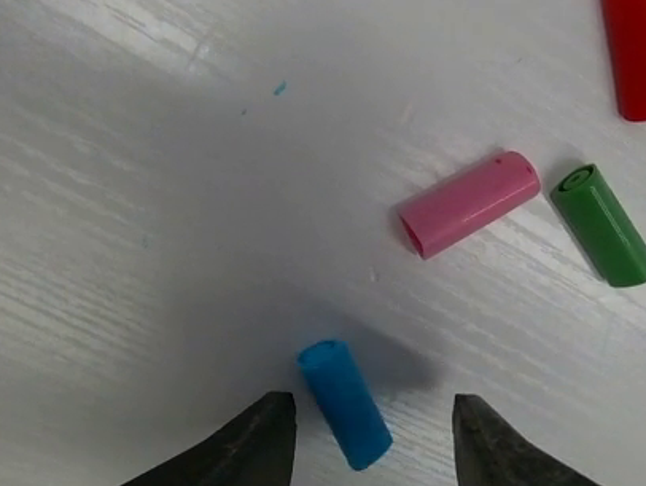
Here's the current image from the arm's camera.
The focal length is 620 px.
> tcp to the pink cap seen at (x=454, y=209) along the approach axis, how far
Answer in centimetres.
2.6 centimetres
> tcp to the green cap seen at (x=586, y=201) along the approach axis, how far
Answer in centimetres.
3.2 centimetres
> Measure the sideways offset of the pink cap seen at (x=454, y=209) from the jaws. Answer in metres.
0.018 metres right
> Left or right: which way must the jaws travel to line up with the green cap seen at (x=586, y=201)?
Right
